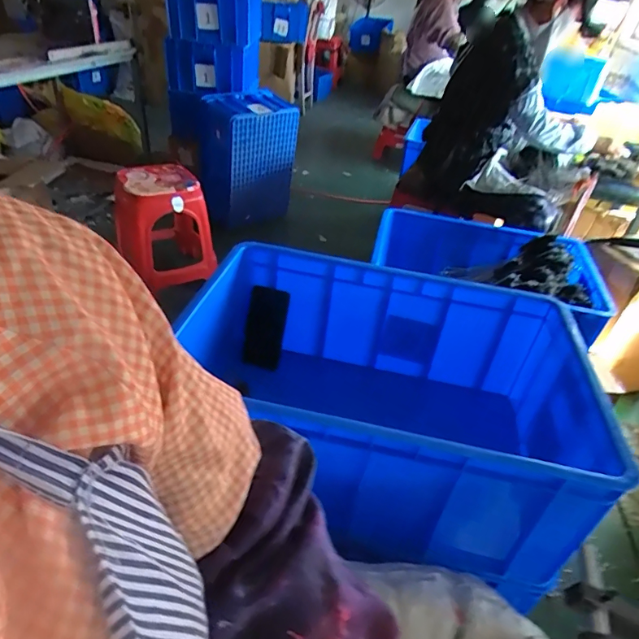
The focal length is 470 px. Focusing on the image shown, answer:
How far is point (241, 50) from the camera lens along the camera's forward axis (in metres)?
2.551

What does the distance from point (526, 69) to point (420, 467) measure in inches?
57.69

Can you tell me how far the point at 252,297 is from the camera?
0.974 metres

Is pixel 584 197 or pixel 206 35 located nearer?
pixel 584 197

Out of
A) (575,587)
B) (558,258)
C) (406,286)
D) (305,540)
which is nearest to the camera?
(305,540)

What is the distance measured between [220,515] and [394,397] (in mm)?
730

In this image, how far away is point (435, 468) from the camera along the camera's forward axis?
575 mm

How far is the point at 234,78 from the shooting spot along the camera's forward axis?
2.566 m

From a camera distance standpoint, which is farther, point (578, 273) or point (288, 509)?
point (578, 273)

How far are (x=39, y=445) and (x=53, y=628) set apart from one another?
60mm

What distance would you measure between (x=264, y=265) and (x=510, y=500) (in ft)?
1.965

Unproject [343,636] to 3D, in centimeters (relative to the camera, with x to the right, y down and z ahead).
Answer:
(1.4, 17.8, 26.5)

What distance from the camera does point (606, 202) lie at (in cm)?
181.8

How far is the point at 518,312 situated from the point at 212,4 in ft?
7.819

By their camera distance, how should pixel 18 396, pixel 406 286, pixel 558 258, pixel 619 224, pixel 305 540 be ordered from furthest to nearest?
pixel 619 224 > pixel 558 258 > pixel 406 286 > pixel 305 540 > pixel 18 396

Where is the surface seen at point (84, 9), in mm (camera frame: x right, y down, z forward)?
(-1143, -1511, 2297)

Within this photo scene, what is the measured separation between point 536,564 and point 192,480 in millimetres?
571

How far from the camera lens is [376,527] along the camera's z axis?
68.5cm

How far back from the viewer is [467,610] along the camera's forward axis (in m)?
0.507

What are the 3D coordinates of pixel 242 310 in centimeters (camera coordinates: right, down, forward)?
(-16.2, -1.8, 99.3)

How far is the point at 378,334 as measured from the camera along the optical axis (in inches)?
38.20

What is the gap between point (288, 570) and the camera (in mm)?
281
